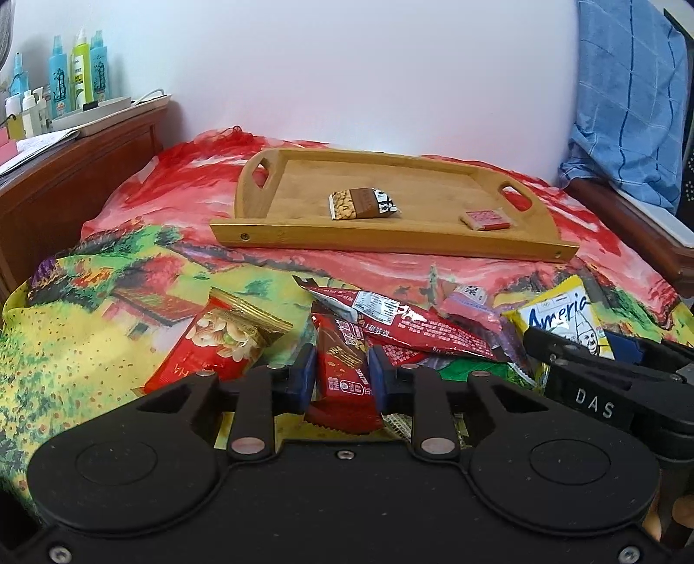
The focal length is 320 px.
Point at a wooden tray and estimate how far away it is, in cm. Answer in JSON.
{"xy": [391, 243], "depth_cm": 28.4}
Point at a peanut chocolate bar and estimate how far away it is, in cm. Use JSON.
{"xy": [362, 204], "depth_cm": 32.5}
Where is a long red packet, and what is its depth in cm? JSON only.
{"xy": [404, 321], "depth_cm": 19.5}
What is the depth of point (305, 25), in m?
0.52
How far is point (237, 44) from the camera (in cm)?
53.2
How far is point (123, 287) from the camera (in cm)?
23.6
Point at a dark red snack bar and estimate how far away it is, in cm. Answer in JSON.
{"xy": [343, 360], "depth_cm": 13.5}
